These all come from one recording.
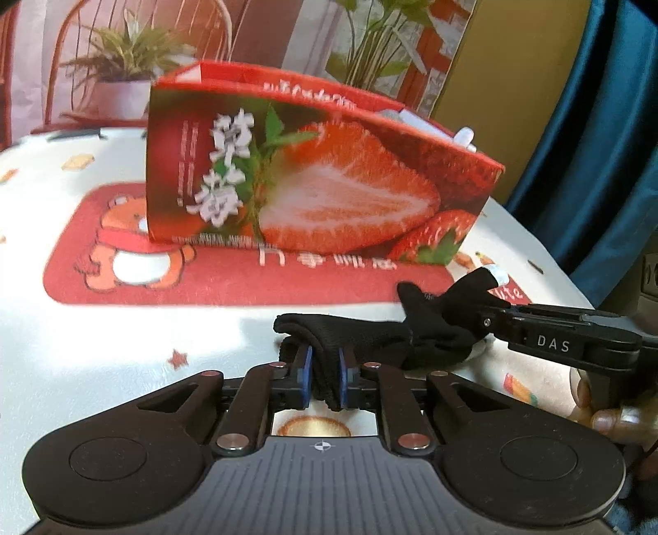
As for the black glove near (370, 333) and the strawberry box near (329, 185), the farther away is the strawberry box.
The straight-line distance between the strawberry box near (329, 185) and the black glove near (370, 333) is 0.117 m.
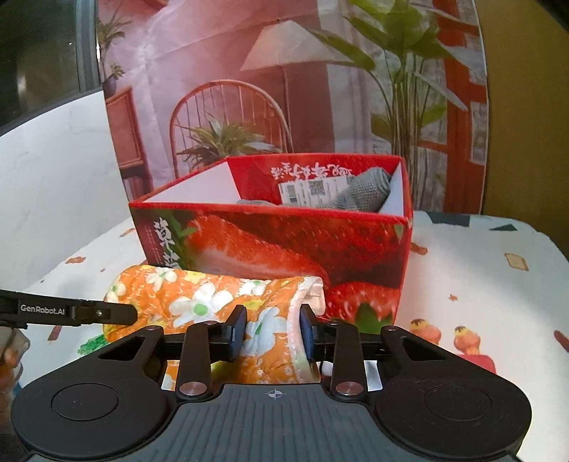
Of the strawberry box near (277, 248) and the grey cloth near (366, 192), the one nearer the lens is the strawberry box.
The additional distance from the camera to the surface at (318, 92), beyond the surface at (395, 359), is 0.486 m.
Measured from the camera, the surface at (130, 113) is 0.778 m away.
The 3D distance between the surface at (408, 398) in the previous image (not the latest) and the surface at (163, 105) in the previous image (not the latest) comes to 0.205 m.
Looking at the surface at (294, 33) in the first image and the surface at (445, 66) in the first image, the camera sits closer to the surface at (294, 33) in the first image.
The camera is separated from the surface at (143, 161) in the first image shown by 0.323 m.
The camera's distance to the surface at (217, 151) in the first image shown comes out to 0.187 m.
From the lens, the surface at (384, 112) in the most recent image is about 0.520 m away.
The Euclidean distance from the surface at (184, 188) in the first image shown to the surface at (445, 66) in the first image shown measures 0.725 m.
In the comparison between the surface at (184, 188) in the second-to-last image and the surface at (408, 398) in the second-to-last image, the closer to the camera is the surface at (408, 398) in the second-to-last image.
